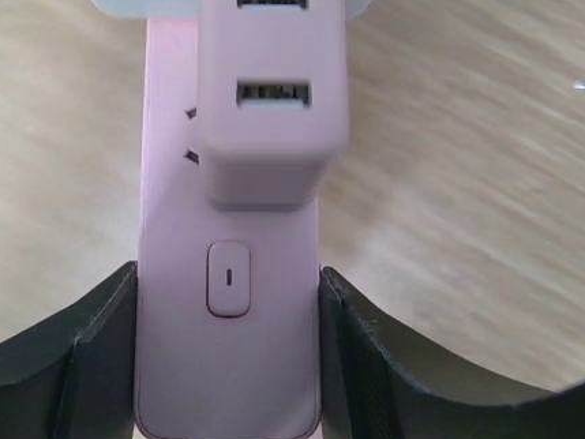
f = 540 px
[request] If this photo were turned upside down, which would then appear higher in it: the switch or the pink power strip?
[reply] The pink power strip
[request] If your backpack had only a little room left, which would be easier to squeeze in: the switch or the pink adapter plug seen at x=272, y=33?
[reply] The switch
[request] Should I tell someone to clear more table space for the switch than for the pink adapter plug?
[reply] No
